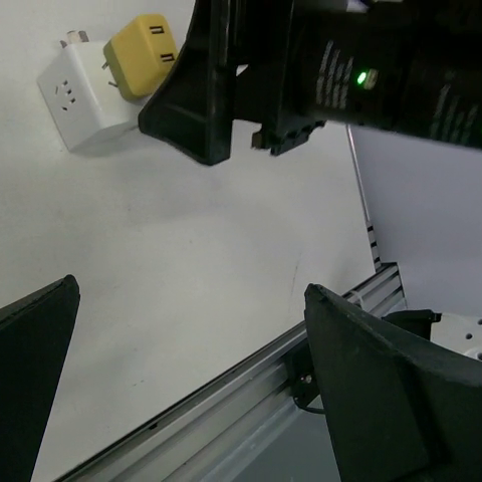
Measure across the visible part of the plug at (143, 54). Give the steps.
Actual span ≈ 4.7 cm
Opposite edges: (111, 69), (173, 42)
Apparent span = √((173 - 111)² + (69 - 42)²) = 68 px
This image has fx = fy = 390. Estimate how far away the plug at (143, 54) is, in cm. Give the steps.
Depth = focal length · actual span / apparent span = 390 · 4.7 / 68 = 27.0 cm
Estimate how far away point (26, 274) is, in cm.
27.9
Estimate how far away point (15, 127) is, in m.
0.286
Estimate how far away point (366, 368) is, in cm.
9.3
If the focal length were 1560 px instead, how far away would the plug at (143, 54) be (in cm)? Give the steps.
Depth = focal length · actual span / apparent span = 1560 · 4.7 / 68 = 107.8 cm
